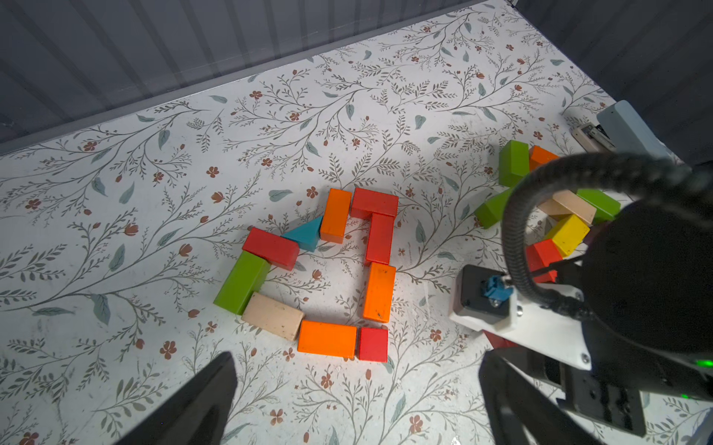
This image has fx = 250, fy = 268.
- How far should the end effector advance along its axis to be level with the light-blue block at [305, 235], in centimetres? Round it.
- approximately 20 centimetres
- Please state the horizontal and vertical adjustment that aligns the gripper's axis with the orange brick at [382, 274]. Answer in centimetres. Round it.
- right 3 centimetres; down 9 centimetres
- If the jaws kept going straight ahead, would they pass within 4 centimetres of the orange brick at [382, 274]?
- no
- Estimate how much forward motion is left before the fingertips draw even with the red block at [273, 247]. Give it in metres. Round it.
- approximately 0.19 metres
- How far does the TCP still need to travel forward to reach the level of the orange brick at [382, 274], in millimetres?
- approximately 170 millimetres
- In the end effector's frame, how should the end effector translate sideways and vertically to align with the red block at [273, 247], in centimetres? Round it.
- left 10 centimetres; down 7 centimetres
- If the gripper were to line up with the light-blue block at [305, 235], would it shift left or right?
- left
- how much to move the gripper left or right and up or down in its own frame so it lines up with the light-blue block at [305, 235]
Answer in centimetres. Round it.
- left 6 centimetres; down 6 centimetres
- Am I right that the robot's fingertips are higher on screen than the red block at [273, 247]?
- no
